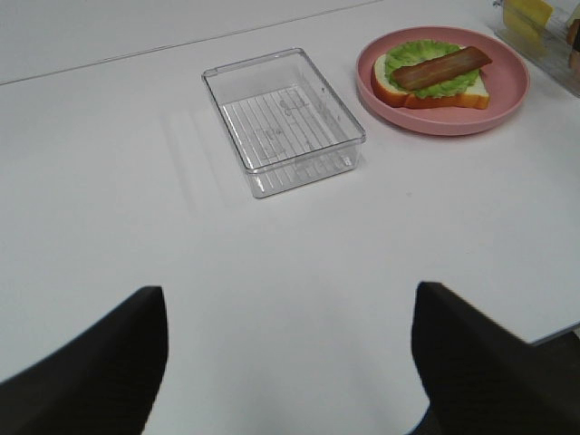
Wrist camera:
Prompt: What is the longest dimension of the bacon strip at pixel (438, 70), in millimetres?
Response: 121 mm

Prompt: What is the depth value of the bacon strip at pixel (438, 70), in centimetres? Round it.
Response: 56 cm

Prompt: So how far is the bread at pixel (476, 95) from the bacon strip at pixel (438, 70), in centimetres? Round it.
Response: 6 cm

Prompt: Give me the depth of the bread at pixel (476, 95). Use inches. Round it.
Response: 21 in

